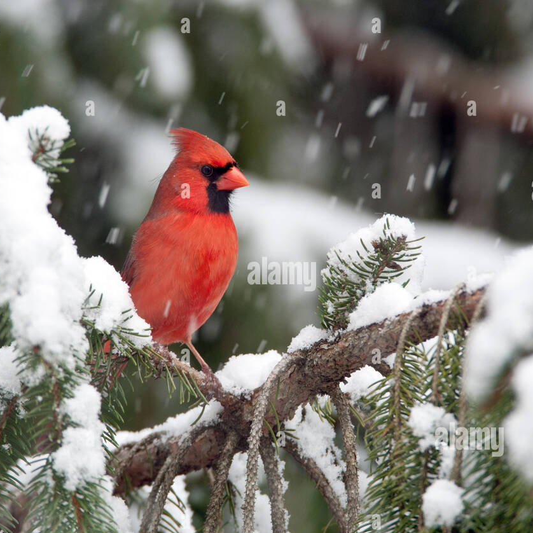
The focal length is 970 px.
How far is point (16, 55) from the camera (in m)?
0.89
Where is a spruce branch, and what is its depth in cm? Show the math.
Pixel: (290, 390)
Endpoints: (116, 472), (481, 289)
Apparent size = sqrt((481 - 116)^2 + (472 - 289)^2) = 408 px
Actual size ≈ 26.0 cm
Distance from the camera = focal length * actual size / apparent size = 970 * 26.0 / 408 = 61.8 cm
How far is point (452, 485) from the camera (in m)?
0.47
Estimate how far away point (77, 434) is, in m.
0.47
